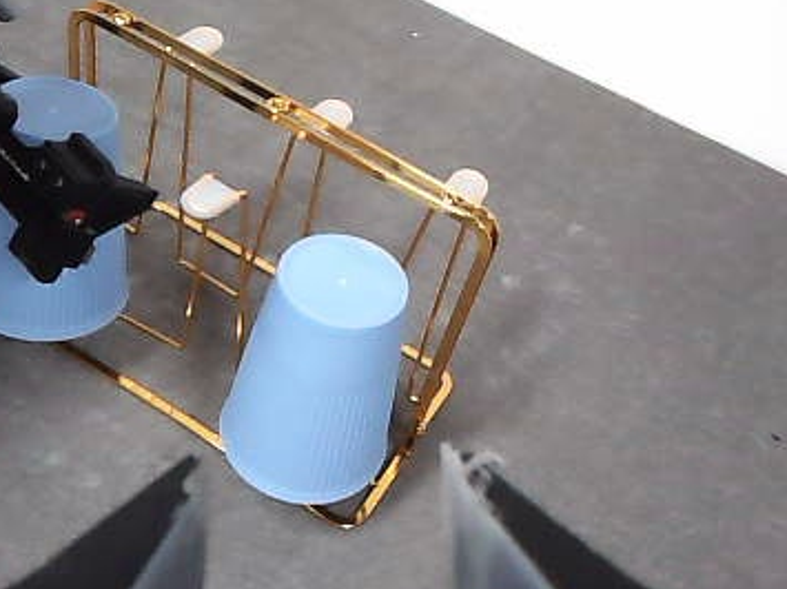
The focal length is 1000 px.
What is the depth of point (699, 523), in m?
0.546
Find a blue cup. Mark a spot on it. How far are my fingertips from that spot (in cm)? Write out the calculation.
Where the fingertips would meet: pixel (353, 526), depth: about 12.3 cm
Blue cup: pixel (307, 417), depth: about 42.3 cm
Ahead = object depth - fingertip depth = 42.3 - 12.3 = 30.0 cm
Right of the fingertips: about -1.7 cm
Down from the fingertips: about 2.6 cm
Distance = sqrt(ahead^2 + right^2 + down^2) = sqrt(30.0^2 + (-1.7)^2 + 2.6^2) = 30.2 cm
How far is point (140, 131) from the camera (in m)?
0.671
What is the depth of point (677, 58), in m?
0.793
